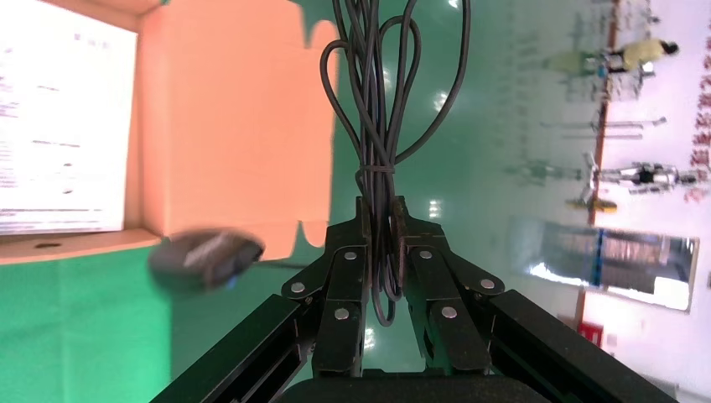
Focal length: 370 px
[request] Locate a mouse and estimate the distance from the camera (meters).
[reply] (205, 258), 0.44 meters
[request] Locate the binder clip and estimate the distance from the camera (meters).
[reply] This image doesn't seem to have a binder clip in it.
